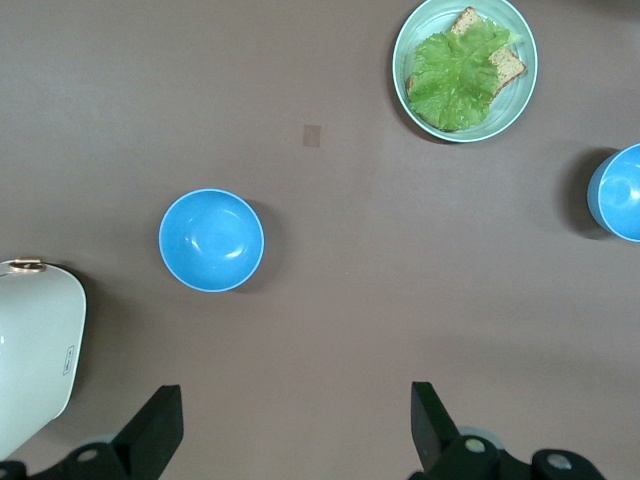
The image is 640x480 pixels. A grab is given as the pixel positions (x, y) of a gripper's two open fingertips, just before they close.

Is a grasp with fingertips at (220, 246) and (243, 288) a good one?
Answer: Yes

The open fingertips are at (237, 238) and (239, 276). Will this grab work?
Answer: No

